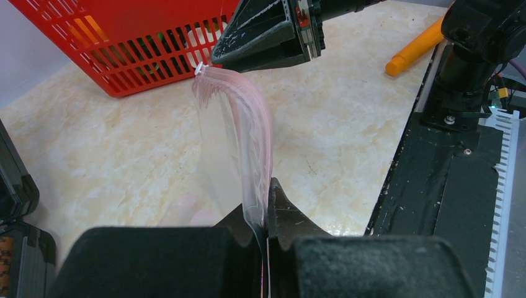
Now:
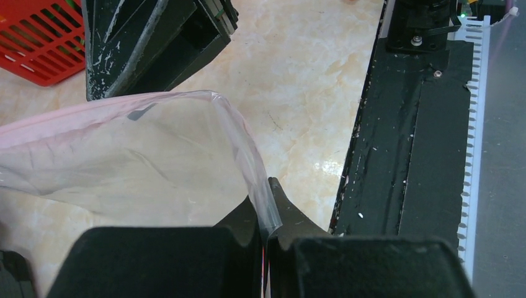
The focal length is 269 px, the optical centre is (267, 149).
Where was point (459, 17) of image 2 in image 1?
[490, 107]
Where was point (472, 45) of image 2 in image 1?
[502, 133]
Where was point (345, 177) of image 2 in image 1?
[370, 229]
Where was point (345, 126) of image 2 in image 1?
[375, 183]
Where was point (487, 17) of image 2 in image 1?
[517, 112]
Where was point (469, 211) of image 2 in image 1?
[494, 288]
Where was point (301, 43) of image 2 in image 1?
[343, 104]
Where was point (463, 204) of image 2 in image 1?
[488, 279]
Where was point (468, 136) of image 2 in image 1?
[495, 214]
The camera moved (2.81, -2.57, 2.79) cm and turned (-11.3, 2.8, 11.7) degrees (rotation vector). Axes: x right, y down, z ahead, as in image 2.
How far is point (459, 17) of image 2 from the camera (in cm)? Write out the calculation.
Same point in image 1: (490, 107)
Lens distortion: small
Without the rotation = (490, 107) rotated by (11.3, -2.8, -11.7) degrees = (464, 8)
Parallax in y = 8 - 17 = -9 px, too small to triangulate
Depth by eye ~ 35.4 cm
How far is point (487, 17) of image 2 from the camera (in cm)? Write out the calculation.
Same point in image 1: (517, 112)
Lens distortion: small
Without the rotation = (517, 112) rotated by (11.3, -2.8, -11.7) degrees = (491, 8)
Parallax in y = 8 - 17 = -9 px, too small to triangulate
Depth by eye ~ 34.7 cm
